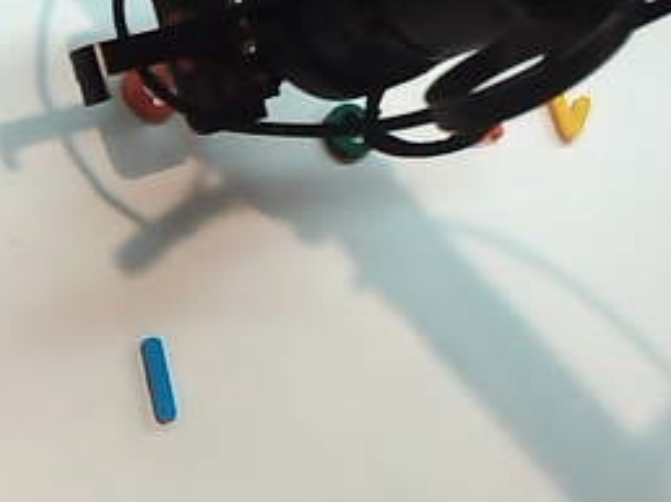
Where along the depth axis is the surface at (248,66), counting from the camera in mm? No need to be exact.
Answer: It's roughly 371 mm from the lens.
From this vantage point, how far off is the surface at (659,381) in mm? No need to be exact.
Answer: Close to 534 mm.
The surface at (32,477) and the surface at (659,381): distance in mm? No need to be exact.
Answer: I'd say 277 mm.
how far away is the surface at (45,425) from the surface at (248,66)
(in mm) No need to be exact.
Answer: 151 mm or so.
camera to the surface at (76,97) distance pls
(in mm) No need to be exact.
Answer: That's 460 mm.
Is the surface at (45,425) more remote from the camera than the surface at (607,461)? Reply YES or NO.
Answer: NO.
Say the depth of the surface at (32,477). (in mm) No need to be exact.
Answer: Approximately 414 mm.
